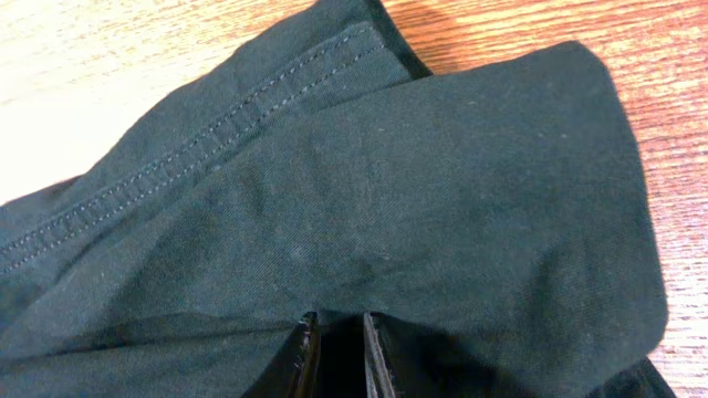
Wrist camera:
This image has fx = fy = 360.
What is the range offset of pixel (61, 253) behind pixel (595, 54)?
58 mm
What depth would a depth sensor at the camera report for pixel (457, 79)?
114 mm
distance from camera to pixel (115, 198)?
151 mm
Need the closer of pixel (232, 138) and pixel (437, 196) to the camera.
pixel (437, 196)
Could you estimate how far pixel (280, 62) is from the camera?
134 mm
